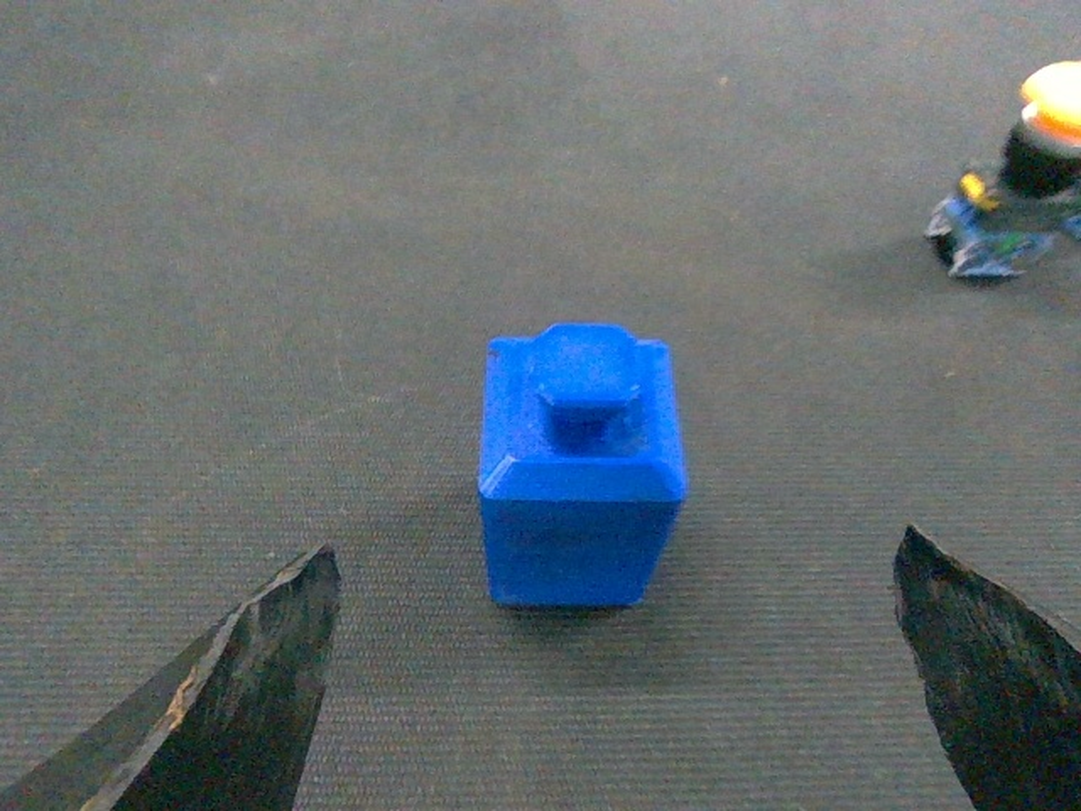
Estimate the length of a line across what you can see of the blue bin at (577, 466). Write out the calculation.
Real span ≈ 4.5 cm
Edges: (480, 466), (683, 466)
Apparent span = 683 − 480 = 203 px
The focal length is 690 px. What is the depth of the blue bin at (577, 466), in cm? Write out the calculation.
Depth = focal length × real span ÷ apparent span = 690 × 4.5 ÷ 203 = 15.3 cm
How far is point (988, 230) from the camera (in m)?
0.279
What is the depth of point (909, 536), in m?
0.102
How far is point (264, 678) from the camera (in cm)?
8.1
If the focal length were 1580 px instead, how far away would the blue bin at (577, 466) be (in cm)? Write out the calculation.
Depth = focal length × real span ÷ apparent span = 1580 × 4.5 ÷ 203 = 35.0 cm
